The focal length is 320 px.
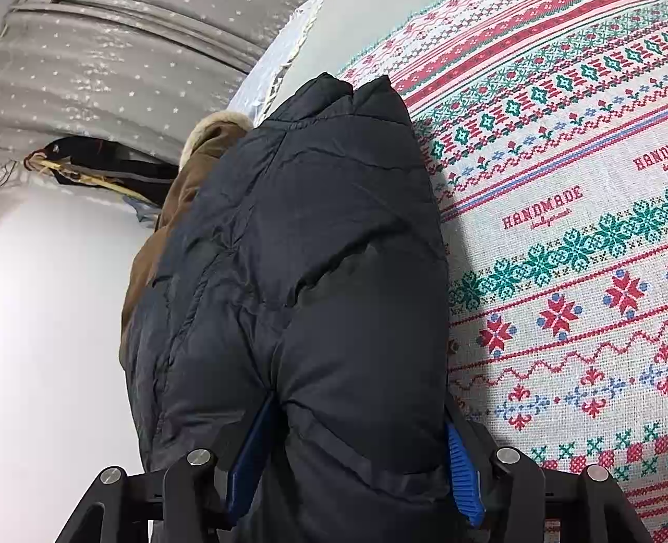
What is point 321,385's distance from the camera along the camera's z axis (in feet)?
0.33

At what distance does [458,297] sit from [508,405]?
0.06m

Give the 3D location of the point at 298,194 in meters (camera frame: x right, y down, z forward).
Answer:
(-0.017, -0.036, 0.149)

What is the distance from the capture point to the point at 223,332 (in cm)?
13.8

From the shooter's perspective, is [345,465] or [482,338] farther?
[482,338]

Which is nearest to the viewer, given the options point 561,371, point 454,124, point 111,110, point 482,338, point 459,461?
point 459,461

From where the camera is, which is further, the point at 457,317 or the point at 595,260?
the point at 457,317

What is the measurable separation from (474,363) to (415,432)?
0.06m

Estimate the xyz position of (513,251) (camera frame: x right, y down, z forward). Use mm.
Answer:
(82, -11, 133)

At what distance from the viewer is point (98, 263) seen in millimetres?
1563

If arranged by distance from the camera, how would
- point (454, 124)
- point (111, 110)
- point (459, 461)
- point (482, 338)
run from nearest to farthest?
point (459, 461), point (482, 338), point (454, 124), point (111, 110)

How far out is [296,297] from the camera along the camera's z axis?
125 millimetres

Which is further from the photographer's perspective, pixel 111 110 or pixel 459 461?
pixel 111 110

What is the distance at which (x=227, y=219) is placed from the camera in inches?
7.26

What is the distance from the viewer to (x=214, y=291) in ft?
0.51

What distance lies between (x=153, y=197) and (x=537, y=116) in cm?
241.5

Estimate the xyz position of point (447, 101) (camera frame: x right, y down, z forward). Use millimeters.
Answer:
(78, -125, 198)

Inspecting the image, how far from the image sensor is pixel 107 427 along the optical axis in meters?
0.88

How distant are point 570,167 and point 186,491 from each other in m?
0.19

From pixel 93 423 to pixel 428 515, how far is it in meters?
1.30

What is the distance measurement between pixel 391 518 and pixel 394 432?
0.03 m

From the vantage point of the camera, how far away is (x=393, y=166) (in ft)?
0.48

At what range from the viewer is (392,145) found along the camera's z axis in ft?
0.50
